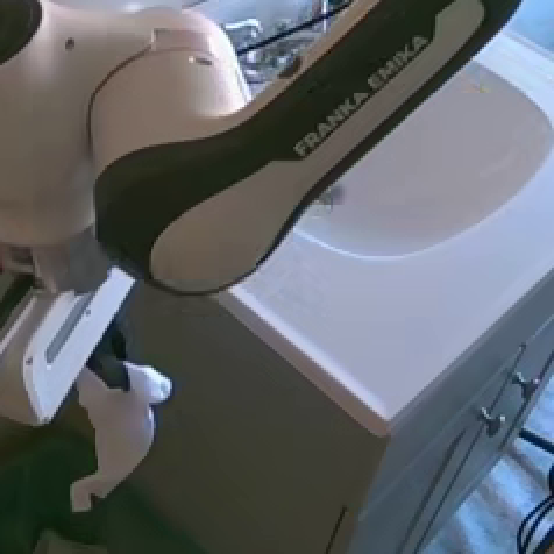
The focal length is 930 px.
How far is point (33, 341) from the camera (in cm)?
57.7
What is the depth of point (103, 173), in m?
0.488
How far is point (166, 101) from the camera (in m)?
0.484
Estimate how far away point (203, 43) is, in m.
0.527
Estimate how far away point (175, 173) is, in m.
0.447
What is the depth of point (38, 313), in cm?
58.4
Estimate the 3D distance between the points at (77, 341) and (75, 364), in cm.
1.7
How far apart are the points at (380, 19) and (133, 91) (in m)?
0.144
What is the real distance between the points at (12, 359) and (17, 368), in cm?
0.7
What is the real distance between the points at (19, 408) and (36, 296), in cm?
7.3
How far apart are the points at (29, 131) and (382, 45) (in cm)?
19.5
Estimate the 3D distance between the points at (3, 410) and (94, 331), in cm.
8.0
